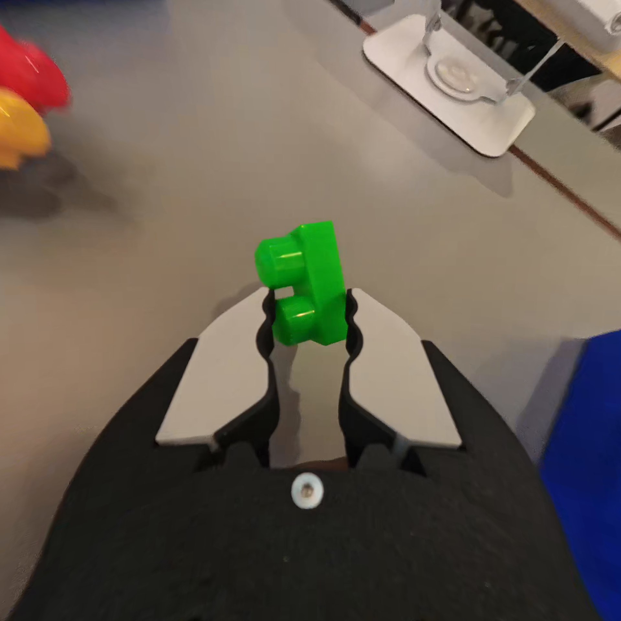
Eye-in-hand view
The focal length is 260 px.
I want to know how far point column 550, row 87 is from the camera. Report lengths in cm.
120.9cm
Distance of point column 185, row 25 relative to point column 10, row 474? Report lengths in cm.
42.0cm
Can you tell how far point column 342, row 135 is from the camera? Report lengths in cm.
28.1cm
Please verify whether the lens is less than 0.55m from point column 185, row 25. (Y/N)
Y
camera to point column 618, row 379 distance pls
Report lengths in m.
0.206m
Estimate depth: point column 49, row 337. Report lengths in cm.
17.0cm
